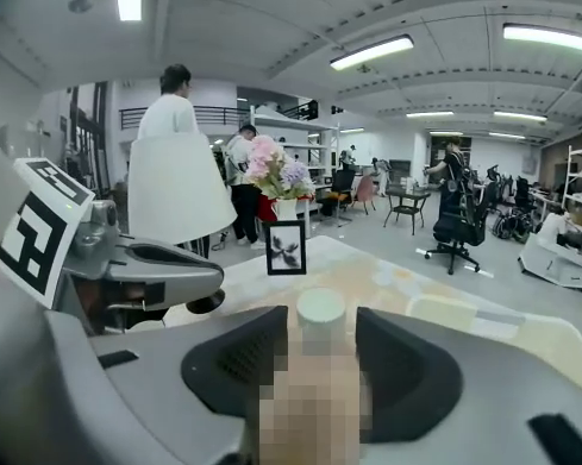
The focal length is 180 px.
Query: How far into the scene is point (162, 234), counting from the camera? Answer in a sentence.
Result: From where the picture was taken, point (162, 234) is about 25.4 cm away.
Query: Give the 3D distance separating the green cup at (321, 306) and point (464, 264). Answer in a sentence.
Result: Point (464, 264) lies at a distance from the green cup at (321, 306) of about 233.1 cm.
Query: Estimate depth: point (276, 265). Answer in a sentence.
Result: Seen from the camera, point (276, 265) lies at a depth of 50.7 cm.
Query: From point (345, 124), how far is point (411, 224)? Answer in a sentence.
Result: Taking depth into account, point (345, 124) and point (411, 224) are 382.3 cm apart.
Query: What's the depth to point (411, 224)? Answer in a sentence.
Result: Along the camera's viewing axis, point (411, 224) is 279.6 cm out.
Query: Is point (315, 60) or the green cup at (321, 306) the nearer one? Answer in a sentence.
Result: From the camera's viewpoint, the closer of point (315, 60) and the green cup at (321, 306) is the green cup at (321, 306).
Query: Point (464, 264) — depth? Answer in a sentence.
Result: In this image, the depth of point (464, 264) is roughly 150.1 cm.
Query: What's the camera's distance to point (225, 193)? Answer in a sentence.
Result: The distance between the lens and point (225, 193) is 34.0 cm.
